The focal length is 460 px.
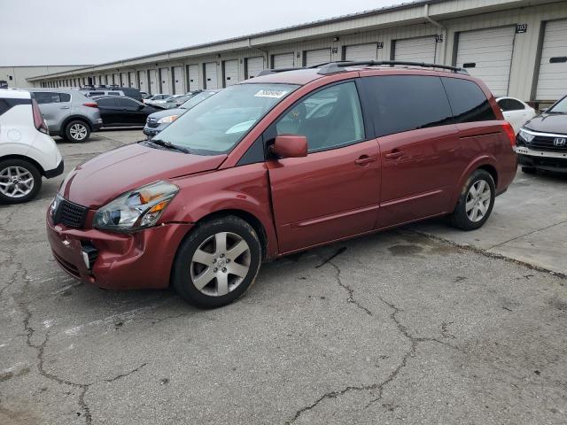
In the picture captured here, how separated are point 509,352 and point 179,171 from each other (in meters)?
2.48

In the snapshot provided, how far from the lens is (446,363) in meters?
2.76

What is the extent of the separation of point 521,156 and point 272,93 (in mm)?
6220

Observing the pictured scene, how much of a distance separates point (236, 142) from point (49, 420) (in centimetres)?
217

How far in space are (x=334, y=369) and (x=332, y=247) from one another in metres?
2.10

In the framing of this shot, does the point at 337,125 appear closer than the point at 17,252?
Yes

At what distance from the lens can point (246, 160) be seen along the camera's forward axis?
3516 millimetres

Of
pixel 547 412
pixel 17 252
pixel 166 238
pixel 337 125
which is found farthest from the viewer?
pixel 17 252

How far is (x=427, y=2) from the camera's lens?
14.7 meters

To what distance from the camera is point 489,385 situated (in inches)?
101

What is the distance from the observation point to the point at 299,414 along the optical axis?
2348 millimetres

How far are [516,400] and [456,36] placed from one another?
598 inches

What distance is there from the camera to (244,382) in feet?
8.55

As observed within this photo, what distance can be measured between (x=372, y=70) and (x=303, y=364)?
2.79 metres

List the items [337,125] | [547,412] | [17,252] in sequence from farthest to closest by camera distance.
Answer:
[17,252] → [337,125] → [547,412]

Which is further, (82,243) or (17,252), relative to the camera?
(17,252)

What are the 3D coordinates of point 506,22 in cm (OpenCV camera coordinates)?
(658, -561, 1369)

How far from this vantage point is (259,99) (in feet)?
13.1

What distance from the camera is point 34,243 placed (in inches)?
200

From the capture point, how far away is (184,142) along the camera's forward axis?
3914 millimetres

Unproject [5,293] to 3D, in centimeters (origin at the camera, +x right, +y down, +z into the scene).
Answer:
(-227, 66, 378)

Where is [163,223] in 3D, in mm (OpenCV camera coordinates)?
(-809, 75, 3121)
